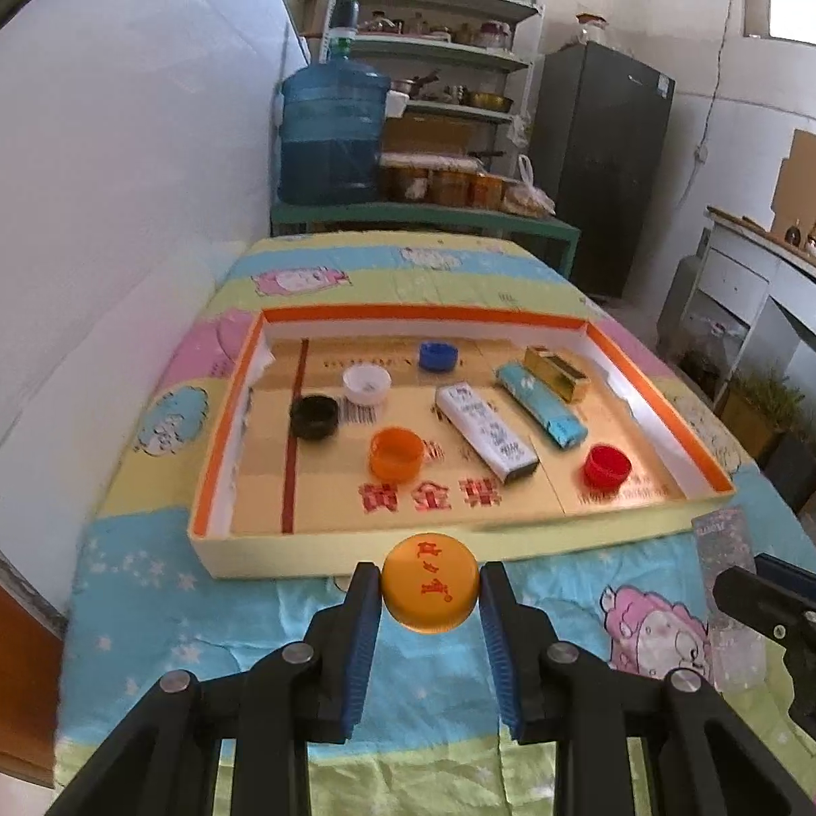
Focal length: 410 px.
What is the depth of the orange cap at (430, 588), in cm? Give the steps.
Physical span ~ 3.0 cm
Opposite edges: (430, 533), (430, 633)
Span in the image = 633 - 533 = 100 px
Distance from the camera = focal length * physical span / span in the image = 410 * 3.0 / 100 = 12.3 cm
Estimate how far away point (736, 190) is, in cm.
123.5
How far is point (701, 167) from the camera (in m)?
1.366
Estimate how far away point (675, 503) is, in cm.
19.5
